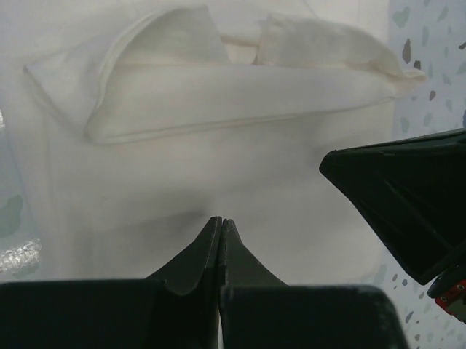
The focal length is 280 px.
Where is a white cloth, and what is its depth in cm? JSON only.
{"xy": [185, 73], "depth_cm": 15.3}
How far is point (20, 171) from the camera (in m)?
0.143
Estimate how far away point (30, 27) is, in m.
0.133
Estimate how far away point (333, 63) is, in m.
0.198
